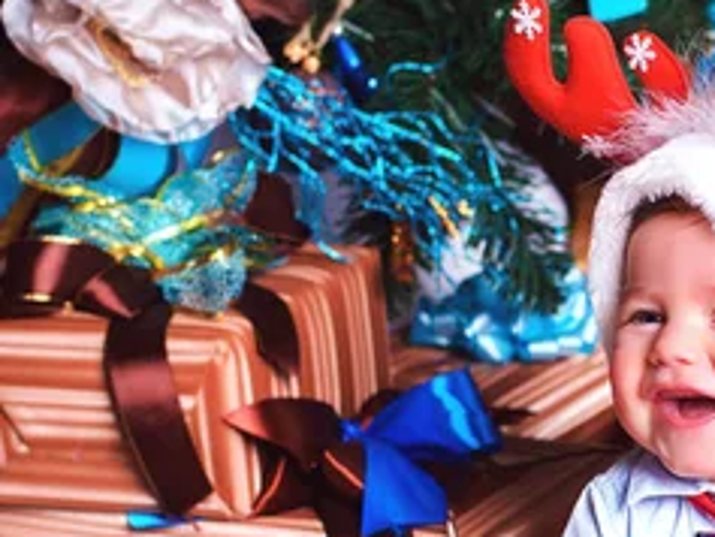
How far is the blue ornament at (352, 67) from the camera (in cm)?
148.8
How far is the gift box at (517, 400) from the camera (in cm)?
158.3
